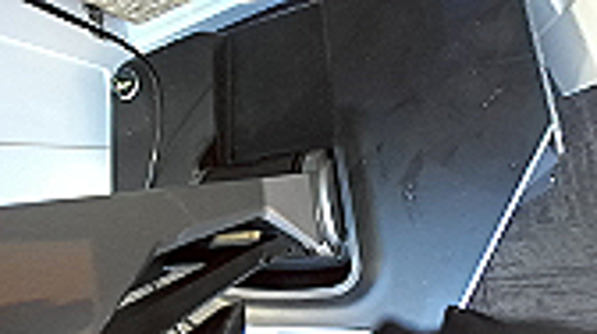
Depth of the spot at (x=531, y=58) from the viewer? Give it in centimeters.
33.6

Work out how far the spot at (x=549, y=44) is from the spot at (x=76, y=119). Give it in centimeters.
83.4

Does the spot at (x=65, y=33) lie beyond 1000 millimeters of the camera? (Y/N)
N

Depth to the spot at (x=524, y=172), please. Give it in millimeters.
329

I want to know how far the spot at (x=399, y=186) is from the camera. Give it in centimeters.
37.3

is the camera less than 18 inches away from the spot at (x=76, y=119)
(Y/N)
N

